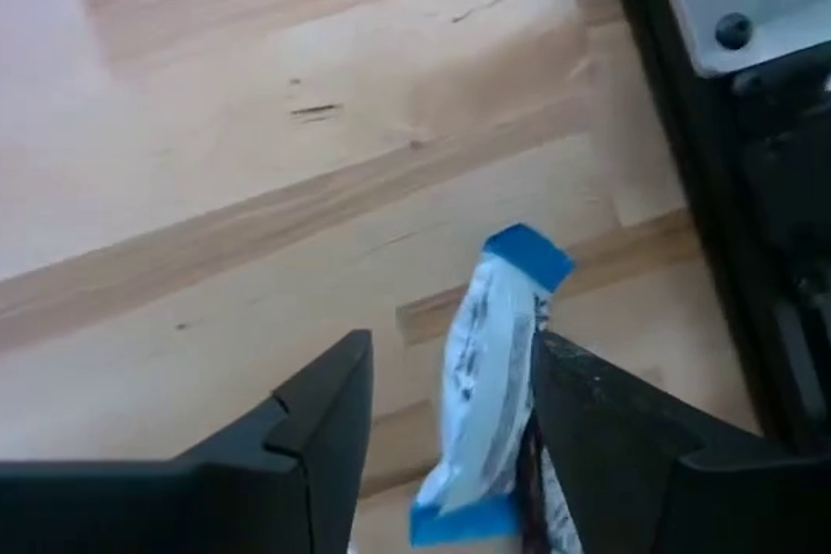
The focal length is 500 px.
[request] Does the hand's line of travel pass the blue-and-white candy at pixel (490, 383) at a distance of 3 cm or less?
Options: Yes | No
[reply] Yes
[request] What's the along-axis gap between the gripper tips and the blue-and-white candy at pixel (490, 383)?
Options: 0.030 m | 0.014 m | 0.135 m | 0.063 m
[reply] 0.014 m
